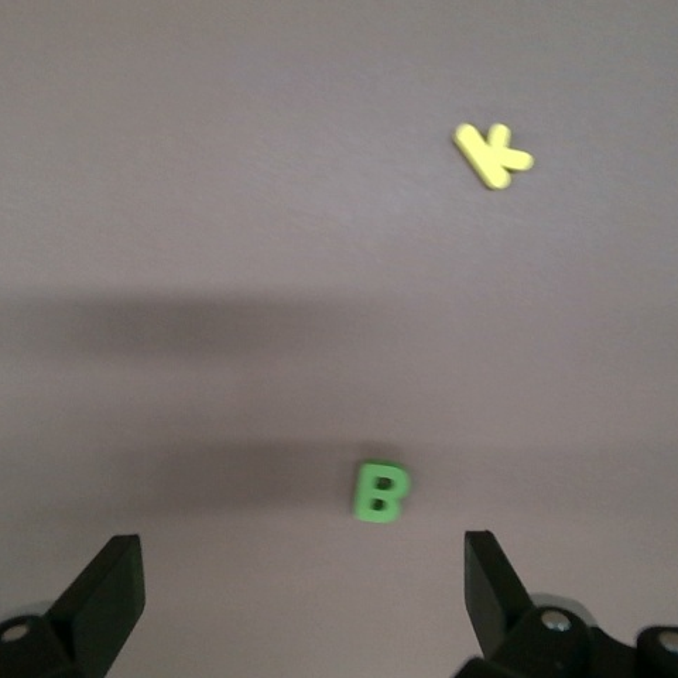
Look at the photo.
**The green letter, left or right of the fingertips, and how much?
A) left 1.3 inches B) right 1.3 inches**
B

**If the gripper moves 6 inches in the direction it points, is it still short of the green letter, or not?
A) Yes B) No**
B

